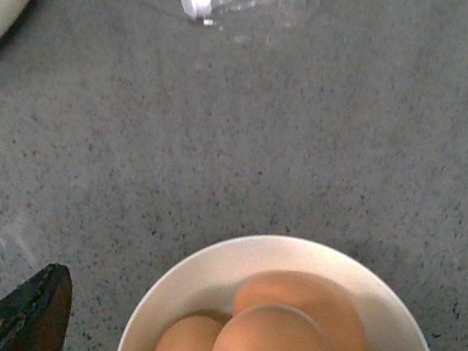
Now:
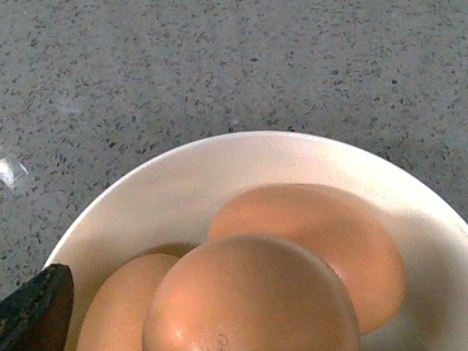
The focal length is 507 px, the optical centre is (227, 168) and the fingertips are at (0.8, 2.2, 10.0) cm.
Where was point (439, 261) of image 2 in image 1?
[387, 330]
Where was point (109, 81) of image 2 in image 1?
[150, 182]
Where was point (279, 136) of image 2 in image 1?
[284, 238]
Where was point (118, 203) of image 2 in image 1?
[172, 281]
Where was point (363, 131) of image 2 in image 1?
[339, 232]
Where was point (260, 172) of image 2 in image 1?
[270, 262]
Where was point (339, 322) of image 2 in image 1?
out of view
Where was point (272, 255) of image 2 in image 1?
[289, 318]
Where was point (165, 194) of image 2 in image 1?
[203, 275]
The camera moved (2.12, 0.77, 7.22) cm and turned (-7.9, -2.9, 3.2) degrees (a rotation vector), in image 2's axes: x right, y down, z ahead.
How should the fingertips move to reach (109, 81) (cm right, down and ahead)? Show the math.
Match in image 1: (150, 182)
Lens distortion: small
Corrected for the turn = (150, 182) rotated by (7.9, 2.9, -3.2) degrees = (175, 116)
Shift in x = 175 - 109 = 66 px
Pixels from centre = 175 - 227 = -52 px
Depth = (focal length * move right - pixels from centre * move ahead) / shift = (507 * 2.12 - (-52) * 7.22) / 66 = (1074.84 - (-375.44)) / 66 = 1450.28 / 66 = 22.0 cm
Right of the camera = (x - centre x) * depth / focal length = (109 - 227) * 22.0 / 507 = -5.1 cm
Down from the camera = (y - centre y) * depth / focal length = (81 - 168) * 22.0 / 507 = -3.8 cm
From the fingertips = (right, down, depth) - fingertips = (-5.1, -3.8, 22.0) - (0.8, 2.2, 10.0) = (-5.9, -6.0, 12.0) cm
Between the fingers? no
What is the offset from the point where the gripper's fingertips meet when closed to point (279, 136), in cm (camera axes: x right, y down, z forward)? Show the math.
Match in image 1: (284, 238)
Lens distortion: small
Corrected for the turn = (284, 238) rotated by (7.9, 2.9, -3.2) degrees = (311, 164)
Shift in x = 311 - 279 = 32 px
Pixels from centre = 311 - 227 = 84 px
Depth = (focal length * move right - pixels from centre * move ahead) / shift = (507 * 2.12 - 84 * 7.22) / 32 = (1074.84 - 606.48) / 32 = 468.36 / 32 = 14.6 cm
Right of the camera = (x - centre x) * depth / focal length = (279 - 227) * 14.6 / 507 = 1.5 cm
Down from the camera = (y - centre y) * depth / focal length = (136 - 168) * 14.6 / 507 = -0.9 cm
From the fingertips = (right, down, depth) - fingertips = (1.5, -0.9, 14.6) - (0.8, 2.2, 10.0) = (0.7, -3.1, 4.6) cm
Between the fingers? no
